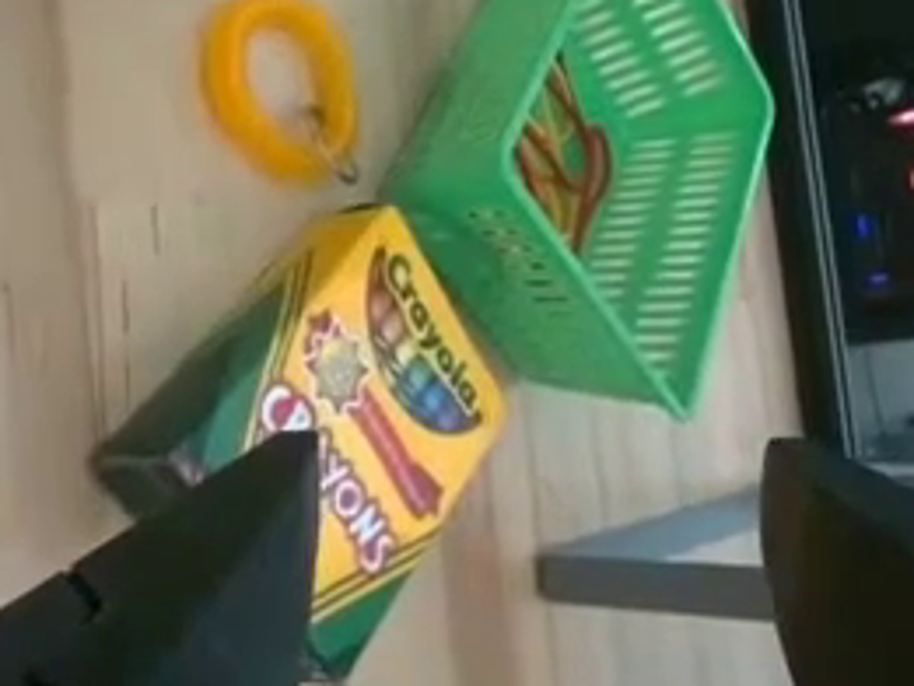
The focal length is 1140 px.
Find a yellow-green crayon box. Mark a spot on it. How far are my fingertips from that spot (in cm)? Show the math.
Where the fingertips would meet: at (570, 478), depth ≈ 10.9 cm
Yellow-green crayon box: at (344, 358), depth ≈ 27.4 cm
Ahead = object depth - fingertip depth = 27.4 - 10.9 = 16.5 cm
Right of the fingertips ≈ -3.8 cm
Down from the fingertips ≈ -0.1 cm
Total distance = sqrt(ahead^2 + right^2 + down^2) = sqrt(16.5^2 + (-3.8)^2 + (-0.1)^2) = 16.9 cm
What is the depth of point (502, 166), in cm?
28.6
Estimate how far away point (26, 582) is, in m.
0.23
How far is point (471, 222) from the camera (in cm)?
31.1
